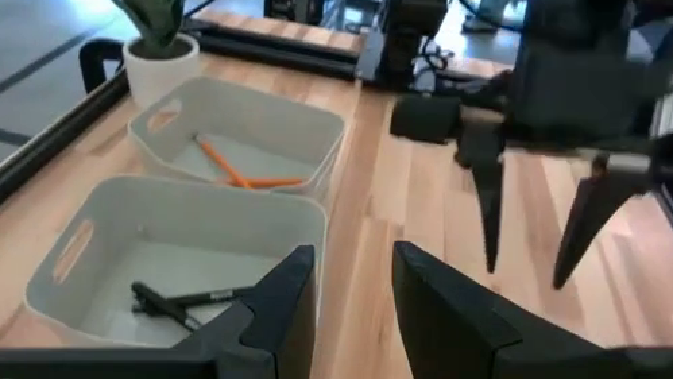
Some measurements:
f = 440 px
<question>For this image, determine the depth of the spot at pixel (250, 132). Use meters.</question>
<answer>It's about 0.531 meters away.</answer>
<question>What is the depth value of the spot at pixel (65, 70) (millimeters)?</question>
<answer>Roughly 2118 millimeters from the viewpoint.</answer>
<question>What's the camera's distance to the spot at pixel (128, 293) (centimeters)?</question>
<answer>It's roughly 36.6 centimeters from the lens.</answer>
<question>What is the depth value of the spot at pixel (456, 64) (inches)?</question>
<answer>About 31.3 inches from the camera.</answer>
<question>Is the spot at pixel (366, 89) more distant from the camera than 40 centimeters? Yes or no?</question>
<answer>yes</answer>
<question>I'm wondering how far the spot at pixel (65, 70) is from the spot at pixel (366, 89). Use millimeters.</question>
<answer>I'd say 2060 millimeters.</answer>
